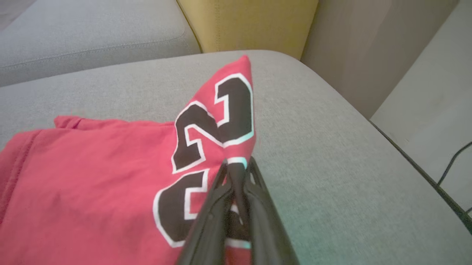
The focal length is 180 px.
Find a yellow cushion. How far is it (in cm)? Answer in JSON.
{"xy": [233, 24], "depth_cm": 44.6}
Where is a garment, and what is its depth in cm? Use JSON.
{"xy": [107, 179], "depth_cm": 12.4}
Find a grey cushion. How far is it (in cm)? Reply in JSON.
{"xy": [366, 215], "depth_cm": 16.7}
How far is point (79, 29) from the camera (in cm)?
44.1
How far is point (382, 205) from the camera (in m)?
0.17
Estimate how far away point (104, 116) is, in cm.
21.4
